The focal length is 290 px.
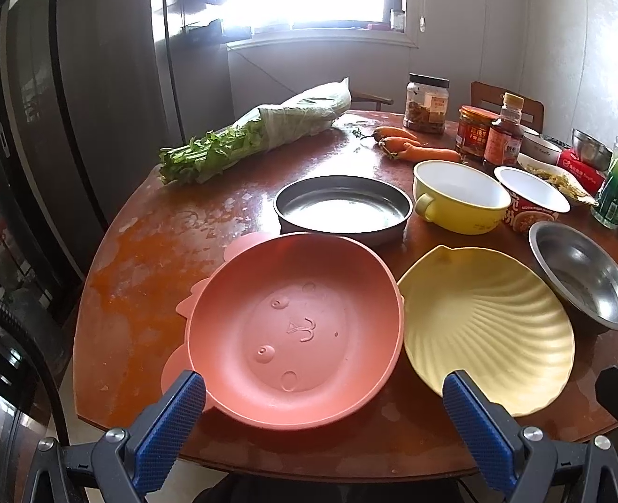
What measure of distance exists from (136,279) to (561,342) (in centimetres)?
37.1

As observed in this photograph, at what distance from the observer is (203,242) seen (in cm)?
28.0

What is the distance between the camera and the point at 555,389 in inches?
4.49

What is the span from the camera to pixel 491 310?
0.192 metres

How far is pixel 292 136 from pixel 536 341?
0.467 meters

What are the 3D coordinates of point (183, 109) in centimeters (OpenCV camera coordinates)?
(-44.4, -51.6, 86.8)

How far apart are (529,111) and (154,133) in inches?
63.09

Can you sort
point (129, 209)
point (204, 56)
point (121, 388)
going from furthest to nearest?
point (204, 56) → point (129, 209) → point (121, 388)

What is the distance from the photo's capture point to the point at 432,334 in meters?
0.181

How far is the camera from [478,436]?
6.6 centimetres

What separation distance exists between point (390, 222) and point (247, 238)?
147 millimetres

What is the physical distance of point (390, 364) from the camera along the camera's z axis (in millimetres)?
139

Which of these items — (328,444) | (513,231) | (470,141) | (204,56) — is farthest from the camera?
(204,56)

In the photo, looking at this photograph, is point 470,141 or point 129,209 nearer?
point 129,209

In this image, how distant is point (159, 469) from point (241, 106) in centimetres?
155.2

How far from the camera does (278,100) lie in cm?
132.7

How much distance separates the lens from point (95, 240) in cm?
114.2

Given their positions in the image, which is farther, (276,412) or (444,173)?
(444,173)

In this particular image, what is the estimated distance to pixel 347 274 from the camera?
0.699 ft

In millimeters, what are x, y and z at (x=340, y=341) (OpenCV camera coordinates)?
(20, 58, 179)

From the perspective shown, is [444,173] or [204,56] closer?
[444,173]

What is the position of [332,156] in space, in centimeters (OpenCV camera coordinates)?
(3.6, -15.5, 45.0)
